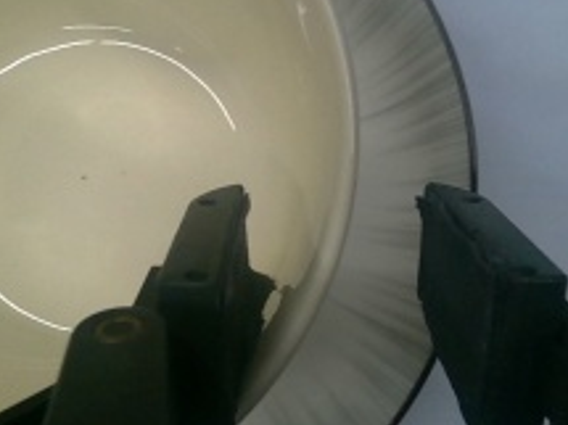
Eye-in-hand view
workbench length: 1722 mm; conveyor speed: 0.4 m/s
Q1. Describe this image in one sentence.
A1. A close-up from above shows two dark gripper fingers over the rim of a shiny cream-coloured dish with a grey-streaked border and a dark edge.

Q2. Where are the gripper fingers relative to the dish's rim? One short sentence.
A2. The two fingers are on either side of the rim, with the left one over the inside of the dish.

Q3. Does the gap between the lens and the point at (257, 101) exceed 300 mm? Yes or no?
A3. no

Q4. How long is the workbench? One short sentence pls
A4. The workbench is 1722 mm long.

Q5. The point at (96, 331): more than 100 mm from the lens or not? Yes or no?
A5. no

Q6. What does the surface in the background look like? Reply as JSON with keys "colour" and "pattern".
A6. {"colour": "pale bluish-white", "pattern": "plain"}

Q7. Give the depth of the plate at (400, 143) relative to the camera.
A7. The camera depth at the plate at (400, 143) is 141 mm.

